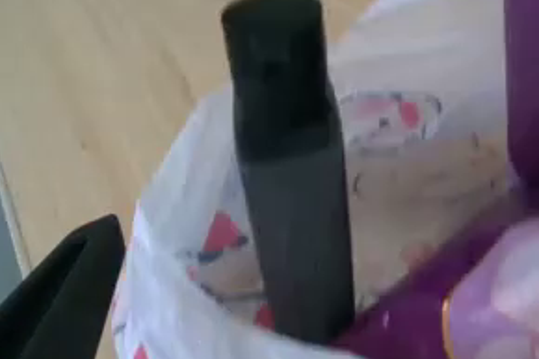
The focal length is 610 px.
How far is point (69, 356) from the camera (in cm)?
9.4
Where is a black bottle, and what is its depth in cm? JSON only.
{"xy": [285, 103], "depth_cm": 17.2}
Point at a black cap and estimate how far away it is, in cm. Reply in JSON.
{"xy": [272, 23], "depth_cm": 16.2}
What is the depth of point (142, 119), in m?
0.42
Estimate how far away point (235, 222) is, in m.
0.24
